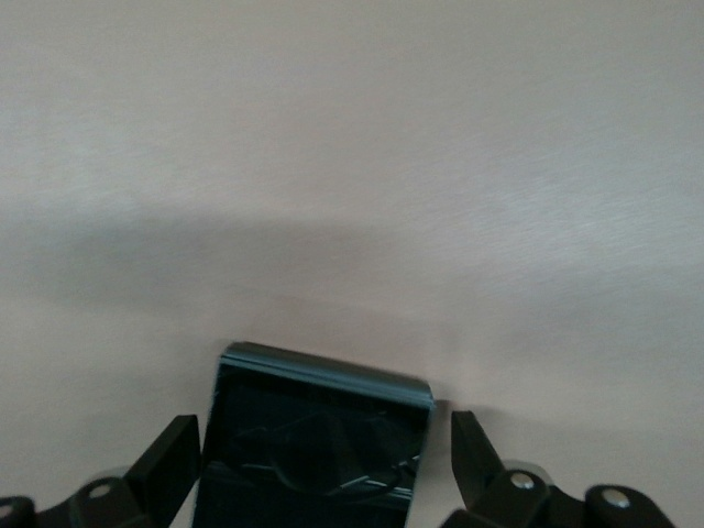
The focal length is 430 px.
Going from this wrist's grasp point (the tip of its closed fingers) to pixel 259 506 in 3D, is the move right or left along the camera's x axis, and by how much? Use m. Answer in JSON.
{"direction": "left", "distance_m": 0.020}

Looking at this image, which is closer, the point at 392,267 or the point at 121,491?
the point at 121,491

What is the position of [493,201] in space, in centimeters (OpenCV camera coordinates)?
(4.7, -2.2, 14.5)

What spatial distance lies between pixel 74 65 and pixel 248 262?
0.298 feet

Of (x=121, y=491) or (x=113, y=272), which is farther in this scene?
(x=113, y=272)

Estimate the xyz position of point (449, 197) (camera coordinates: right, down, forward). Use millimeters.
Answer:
(32, -23, 145)

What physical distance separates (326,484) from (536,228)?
110 mm

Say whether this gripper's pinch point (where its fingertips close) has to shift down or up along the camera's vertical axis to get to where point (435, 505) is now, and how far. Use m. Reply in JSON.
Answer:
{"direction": "down", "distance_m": 0.026}

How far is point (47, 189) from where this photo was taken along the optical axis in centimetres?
14.9

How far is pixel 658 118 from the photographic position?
0.463 ft

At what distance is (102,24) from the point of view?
145 mm

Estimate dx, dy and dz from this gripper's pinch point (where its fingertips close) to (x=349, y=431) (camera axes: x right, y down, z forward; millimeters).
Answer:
(9, -7, -29)

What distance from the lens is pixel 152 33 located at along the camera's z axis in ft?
0.475

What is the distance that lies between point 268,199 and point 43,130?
0.083 m

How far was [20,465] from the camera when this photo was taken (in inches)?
6.08

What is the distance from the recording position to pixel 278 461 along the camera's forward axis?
13.5 cm

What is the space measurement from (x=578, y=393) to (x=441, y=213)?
0.079 meters

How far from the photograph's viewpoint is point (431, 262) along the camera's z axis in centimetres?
14.7

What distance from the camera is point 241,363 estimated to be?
13.4 centimetres

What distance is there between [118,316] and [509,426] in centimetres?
14.4

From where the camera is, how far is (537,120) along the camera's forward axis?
0.468 ft

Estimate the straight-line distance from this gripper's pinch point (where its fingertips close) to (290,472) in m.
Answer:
0.030

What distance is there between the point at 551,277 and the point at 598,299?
18mm

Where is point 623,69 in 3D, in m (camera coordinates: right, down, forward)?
(0.090, -0.065, 0.141)

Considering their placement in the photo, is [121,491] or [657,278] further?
[657,278]
